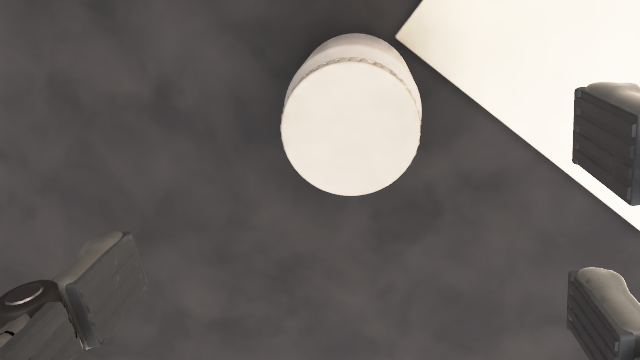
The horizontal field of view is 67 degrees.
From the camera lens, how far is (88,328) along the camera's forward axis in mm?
128

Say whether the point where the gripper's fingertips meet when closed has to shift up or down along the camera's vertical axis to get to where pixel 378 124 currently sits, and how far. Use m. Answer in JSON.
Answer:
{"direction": "up", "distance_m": 0.039}

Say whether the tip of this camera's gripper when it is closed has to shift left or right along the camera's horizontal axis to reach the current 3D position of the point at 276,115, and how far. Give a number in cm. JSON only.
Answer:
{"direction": "left", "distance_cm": 3.1}

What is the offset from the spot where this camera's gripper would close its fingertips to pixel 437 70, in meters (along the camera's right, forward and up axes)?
(0.054, 0.104, 0.074)

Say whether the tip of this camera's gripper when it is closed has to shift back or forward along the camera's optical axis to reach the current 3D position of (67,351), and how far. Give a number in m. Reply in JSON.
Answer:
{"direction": "back", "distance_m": 0.029}

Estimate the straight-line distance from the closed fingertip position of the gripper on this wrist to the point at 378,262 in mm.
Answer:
159

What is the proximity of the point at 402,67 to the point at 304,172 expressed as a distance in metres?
0.059

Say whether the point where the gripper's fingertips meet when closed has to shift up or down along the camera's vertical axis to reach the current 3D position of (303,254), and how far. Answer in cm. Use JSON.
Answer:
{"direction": "down", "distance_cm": 2.9}

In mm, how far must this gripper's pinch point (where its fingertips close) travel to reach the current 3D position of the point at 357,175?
52

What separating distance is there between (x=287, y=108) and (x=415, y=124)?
0.049 meters

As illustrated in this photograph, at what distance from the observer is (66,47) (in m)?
0.266

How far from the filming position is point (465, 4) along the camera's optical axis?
9.31 inches

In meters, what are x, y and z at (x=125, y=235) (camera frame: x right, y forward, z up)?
(-0.059, 0.148, -0.017)

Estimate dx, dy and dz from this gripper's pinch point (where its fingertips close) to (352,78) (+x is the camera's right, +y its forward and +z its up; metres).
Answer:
(0.005, 0.033, 0.055)

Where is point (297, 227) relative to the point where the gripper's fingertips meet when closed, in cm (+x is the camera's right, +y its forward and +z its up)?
(-2.0, 14.9, -1.1)

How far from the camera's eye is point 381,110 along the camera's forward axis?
0.183m

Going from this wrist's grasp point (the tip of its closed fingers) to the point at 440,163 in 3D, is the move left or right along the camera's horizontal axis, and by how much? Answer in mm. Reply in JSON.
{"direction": "right", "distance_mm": 61}

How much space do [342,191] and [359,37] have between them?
78 millimetres

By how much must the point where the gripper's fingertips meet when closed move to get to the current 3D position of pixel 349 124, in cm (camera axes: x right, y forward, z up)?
(0.5, 4.0, 3.9)

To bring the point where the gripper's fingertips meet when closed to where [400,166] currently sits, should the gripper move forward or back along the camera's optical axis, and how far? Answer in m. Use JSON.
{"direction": "forward", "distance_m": 0.044}
